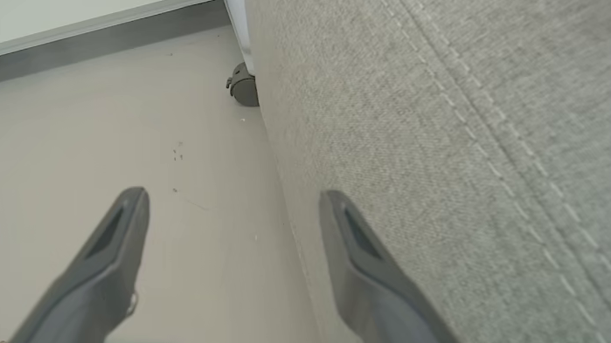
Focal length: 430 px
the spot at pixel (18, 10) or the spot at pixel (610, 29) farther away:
the spot at pixel (18, 10)
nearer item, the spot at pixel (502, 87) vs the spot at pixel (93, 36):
the spot at pixel (502, 87)
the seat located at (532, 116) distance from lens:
4.8 inches
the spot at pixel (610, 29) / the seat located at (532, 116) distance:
1.2 inches
